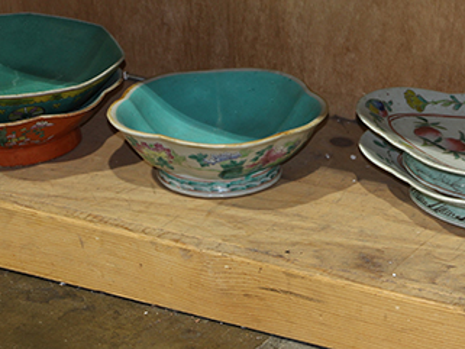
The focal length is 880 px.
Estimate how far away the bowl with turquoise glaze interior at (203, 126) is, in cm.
121.6
